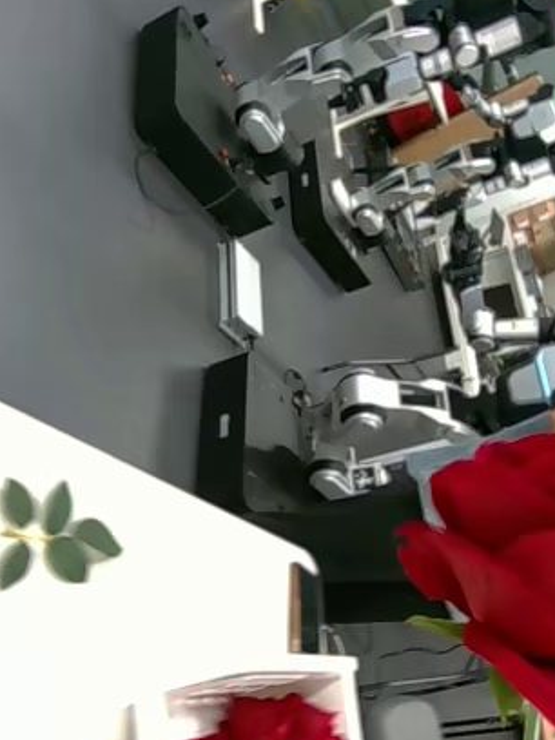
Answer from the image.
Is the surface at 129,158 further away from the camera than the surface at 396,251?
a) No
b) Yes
a
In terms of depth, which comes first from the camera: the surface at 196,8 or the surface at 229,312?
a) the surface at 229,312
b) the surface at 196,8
a
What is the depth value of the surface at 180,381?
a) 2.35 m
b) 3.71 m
a
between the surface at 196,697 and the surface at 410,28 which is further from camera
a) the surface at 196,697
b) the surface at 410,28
b
